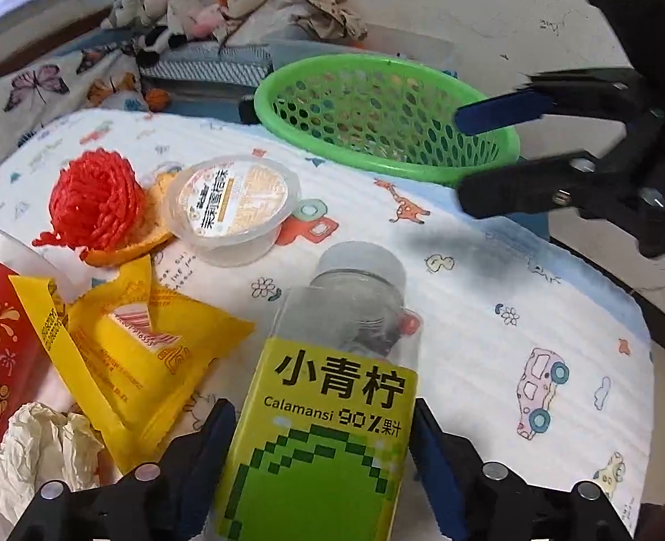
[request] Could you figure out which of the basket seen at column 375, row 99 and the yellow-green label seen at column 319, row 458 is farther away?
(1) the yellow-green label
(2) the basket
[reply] 2
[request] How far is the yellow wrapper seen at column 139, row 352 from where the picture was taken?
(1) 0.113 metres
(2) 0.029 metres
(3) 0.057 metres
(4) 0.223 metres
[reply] 1
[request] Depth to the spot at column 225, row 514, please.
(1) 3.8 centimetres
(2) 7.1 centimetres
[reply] 2
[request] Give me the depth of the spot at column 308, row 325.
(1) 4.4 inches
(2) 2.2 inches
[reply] 1
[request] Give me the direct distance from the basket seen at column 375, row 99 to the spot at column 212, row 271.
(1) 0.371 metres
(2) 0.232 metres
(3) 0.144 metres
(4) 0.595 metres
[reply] 1
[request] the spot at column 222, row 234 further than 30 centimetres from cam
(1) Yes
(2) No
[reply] 2
